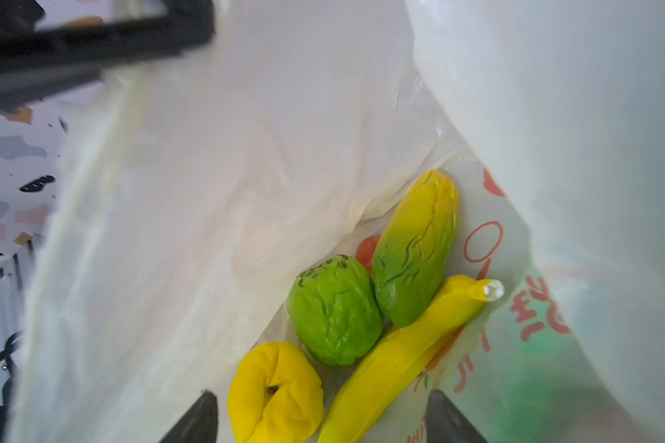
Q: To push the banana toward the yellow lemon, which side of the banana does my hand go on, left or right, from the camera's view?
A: Right
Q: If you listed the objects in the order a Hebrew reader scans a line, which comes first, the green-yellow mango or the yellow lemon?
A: The green-yellow mango
